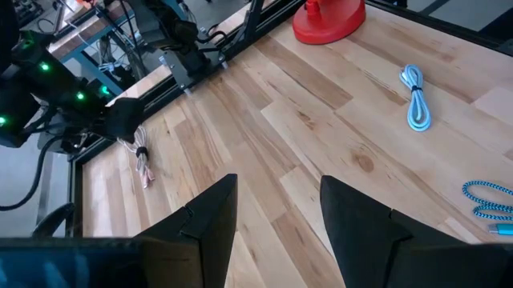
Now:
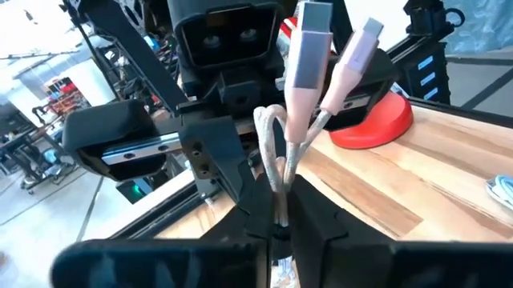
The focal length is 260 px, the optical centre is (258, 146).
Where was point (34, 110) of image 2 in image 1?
out of view
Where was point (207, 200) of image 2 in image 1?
[186, 90]
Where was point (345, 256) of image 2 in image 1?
on the gripper
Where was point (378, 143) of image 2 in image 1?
[333, 39]
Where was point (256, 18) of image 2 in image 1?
moved
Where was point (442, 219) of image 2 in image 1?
[365, 96]
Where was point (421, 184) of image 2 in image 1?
[357, 72]
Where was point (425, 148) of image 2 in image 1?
[367, 44]
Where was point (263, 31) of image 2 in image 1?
moved
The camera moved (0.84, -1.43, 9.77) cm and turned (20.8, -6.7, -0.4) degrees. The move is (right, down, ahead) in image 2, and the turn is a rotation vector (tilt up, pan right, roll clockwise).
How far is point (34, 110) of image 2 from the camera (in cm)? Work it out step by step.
In image 1: out of view, so can't triangulate
Estimated depth ≈ 443.5 cm
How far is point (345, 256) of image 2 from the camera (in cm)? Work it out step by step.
In image 1: it moves with the camera, so can't triangulate
Estimated depth ≈ 5.1 cm
